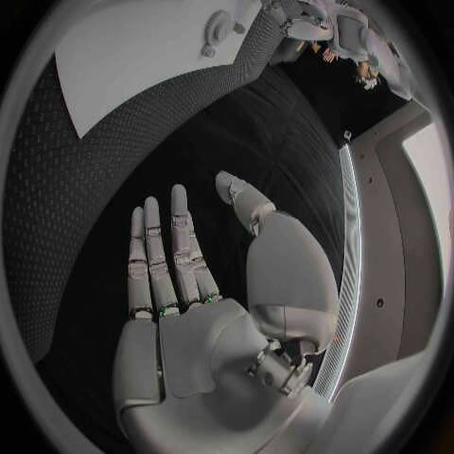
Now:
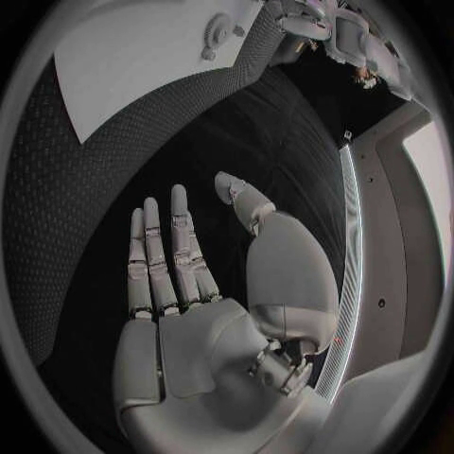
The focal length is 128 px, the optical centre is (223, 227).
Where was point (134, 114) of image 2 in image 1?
[133, 110]
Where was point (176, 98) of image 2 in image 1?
[176, 95]
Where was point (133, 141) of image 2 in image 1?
[132, 137]
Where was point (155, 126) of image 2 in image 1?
[154, 122]
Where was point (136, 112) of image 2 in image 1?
[135, 107]
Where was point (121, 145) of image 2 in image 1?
[120, 140]
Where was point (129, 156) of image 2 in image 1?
[127, 152]
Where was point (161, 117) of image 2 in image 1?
[160, 113]
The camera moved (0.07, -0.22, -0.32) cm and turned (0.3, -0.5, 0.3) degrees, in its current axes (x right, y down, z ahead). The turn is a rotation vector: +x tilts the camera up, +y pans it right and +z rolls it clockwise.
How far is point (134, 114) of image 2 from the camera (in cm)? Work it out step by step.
Same point in image 1: (133, 110)
Lens distortion: too large to triangulate
Depth ≈ 13.3 cm
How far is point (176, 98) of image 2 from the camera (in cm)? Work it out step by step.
Same point in image 1: (176, 95)
Lens distortion: too large to triangulate
Depth ≈ 19.1 cm
